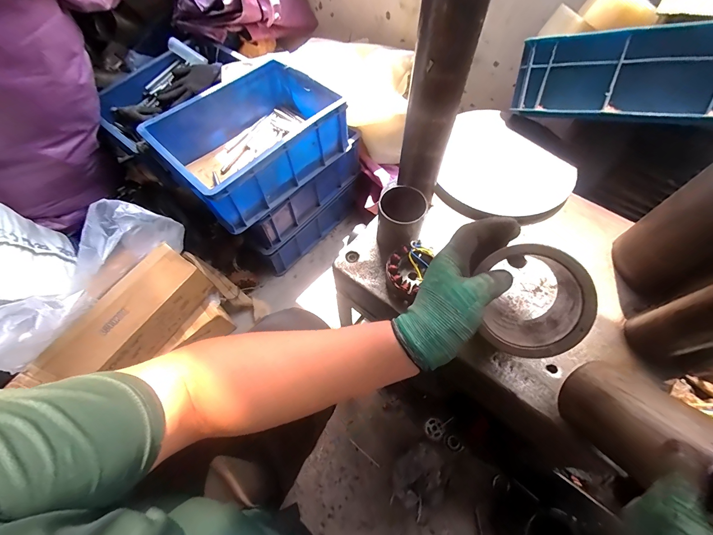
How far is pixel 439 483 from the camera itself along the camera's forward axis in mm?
702

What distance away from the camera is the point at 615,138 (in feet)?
1.990

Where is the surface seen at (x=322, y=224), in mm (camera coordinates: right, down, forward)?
(-106, -136, 990)

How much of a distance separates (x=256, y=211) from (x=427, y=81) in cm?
48.4

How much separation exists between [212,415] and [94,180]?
2.779ft

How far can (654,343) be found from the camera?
417mm

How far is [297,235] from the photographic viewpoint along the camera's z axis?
910mm

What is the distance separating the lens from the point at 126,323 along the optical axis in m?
0.671

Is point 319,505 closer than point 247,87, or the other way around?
point 319,505

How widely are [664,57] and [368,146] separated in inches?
24.16

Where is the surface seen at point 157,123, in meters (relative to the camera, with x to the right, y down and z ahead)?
(-0.446, -0.323, 0.705)

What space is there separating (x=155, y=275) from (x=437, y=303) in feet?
2.153

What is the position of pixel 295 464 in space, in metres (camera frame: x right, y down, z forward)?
(-0.086, 0.281, 0.447)

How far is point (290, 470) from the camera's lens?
1.441 feet

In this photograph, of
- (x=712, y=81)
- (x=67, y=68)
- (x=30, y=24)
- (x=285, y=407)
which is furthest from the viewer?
(x=67, y=68)

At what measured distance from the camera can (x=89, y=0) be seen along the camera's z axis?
602 mm

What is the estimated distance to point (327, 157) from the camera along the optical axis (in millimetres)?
793

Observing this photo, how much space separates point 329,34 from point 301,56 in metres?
0.289

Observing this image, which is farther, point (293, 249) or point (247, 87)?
point (293, 249)

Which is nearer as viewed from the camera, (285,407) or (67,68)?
(285,407)

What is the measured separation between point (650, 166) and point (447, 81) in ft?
1.600

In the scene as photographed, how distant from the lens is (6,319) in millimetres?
556

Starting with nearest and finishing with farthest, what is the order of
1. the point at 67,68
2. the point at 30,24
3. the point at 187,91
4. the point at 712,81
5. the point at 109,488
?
the point at 109,488 < the point at 712,81 < the point at 30,24 < the point at 67,68 < the point at 187,91
